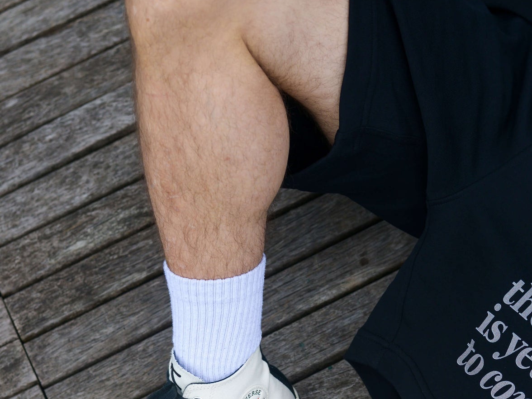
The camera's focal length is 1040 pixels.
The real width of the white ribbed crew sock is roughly 81 mm.
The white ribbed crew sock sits 874 mm from the camera.
